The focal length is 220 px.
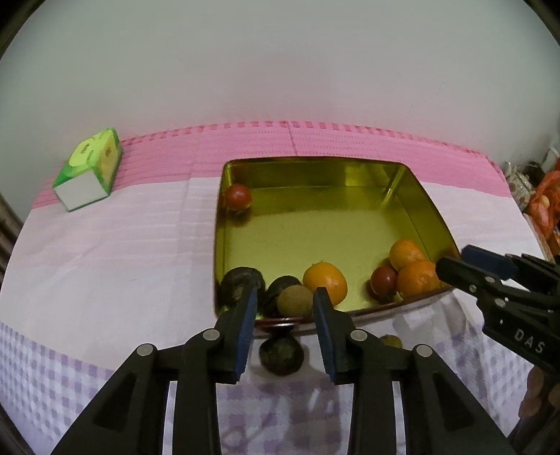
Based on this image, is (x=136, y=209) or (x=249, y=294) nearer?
(x=249, y=294)

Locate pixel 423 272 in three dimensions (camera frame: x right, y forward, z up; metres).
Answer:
(0.119, 0.155, -0.037)

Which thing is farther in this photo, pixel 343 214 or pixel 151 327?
pixel 343 214

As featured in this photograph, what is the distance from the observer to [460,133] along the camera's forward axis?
39.5 centimetres

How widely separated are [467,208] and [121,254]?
1.727ft

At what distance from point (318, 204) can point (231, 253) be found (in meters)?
0.12

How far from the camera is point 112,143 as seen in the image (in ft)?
0.93

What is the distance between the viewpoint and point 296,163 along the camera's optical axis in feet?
0.82

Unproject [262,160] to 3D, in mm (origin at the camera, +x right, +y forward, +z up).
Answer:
(-20, 240, 75)

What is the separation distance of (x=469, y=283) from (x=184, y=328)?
0.23 meters

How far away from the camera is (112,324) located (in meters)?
0.16

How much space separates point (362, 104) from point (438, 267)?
0.36 m

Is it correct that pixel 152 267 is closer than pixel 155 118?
Yes

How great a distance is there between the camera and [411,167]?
1.115 feet

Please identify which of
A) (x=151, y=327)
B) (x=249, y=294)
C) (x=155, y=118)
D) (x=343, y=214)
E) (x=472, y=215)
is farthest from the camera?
(x=155, y=118)

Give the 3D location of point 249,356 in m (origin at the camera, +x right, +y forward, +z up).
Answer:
(-0.026, 0.161, -0.106)

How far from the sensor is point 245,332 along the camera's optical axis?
0.09 m

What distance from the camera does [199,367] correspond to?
5.8 cm

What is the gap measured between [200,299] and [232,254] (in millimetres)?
55

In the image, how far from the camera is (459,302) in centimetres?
18.1

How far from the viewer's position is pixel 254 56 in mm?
290

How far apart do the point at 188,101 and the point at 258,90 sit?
12.9 centimetres

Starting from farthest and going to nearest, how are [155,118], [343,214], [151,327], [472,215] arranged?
[155,118], [472,215], [343,214], [151,327]
